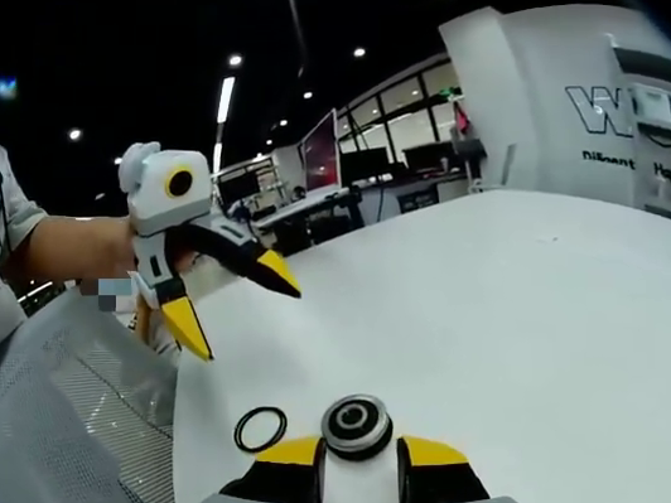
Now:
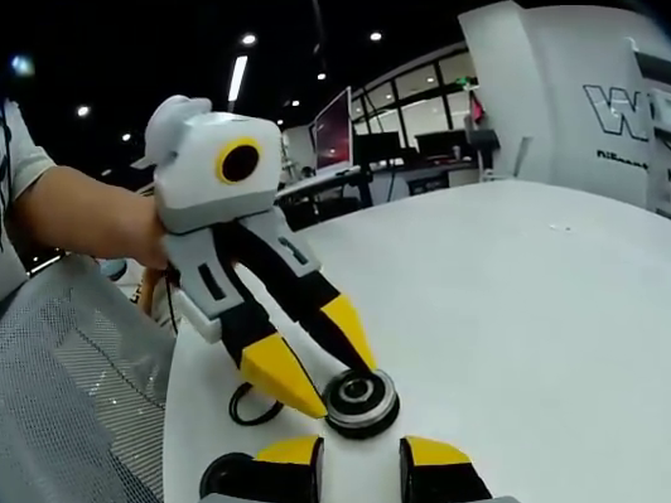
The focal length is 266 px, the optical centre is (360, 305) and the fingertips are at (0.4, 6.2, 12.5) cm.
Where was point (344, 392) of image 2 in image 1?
[341, 419]
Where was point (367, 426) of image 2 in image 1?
[363, 449]
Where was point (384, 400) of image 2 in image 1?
[377, 424]
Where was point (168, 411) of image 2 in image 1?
[176, 437]
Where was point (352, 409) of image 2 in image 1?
[348, 434]
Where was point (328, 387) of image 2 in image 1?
[326, 415]
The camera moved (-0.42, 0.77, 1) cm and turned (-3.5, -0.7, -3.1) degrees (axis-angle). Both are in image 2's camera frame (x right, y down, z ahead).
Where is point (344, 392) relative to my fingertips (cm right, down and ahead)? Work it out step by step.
In image 1: (341, 419)
Lens distortion: small
Without the rotation = (341, 419) rotated by (3.5, 0.7, 3.1) degrees = (339, 399)
Disparity in y = 399 - 392 = 7 px, too small to triangulate
Depth ≈ 14.0 cm
Right of the camera ≈ -0.9 cm
Down from the camera ≈ 4.8 cm
From the fingertips = (right, down, depth) - fingertips = (-0.9, 4.8, 14.0) - (0.4, 6.2, 12.5) = (-1.3, -1.4, 1.5) cm
Between the fingers? maybe
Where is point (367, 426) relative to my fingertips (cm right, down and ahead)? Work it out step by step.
In image 1: (363, 449)
Lens distortion: too large to triangulate
Depth ≈ 12.7 cm
Right of the camera ≈ 0.4 cm
Down from the camera ≈ 6.2 cm
From the fingertips = (right, down, depth) - fingertips = (0.4, 6.2, 12.7) - (0.4, 6.2, 12.5) = (0.0, 0.0, 0.2) cm
Between the fingers? yes
